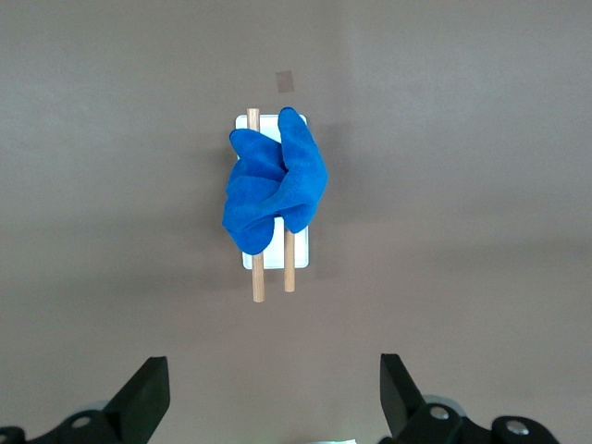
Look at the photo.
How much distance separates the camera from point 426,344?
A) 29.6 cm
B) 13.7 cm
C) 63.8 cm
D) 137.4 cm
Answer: C)
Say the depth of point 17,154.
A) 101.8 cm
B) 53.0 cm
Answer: B)
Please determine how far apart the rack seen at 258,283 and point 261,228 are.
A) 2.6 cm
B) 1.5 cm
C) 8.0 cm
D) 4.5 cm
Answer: C)
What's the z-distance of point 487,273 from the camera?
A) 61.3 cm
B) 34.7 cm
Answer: A)
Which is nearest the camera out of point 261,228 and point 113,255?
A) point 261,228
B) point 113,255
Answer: A)
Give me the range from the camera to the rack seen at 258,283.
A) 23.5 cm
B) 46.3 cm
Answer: B)
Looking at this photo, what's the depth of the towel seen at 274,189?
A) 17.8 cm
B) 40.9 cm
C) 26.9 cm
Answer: B)
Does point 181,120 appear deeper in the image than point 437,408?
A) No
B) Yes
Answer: B)
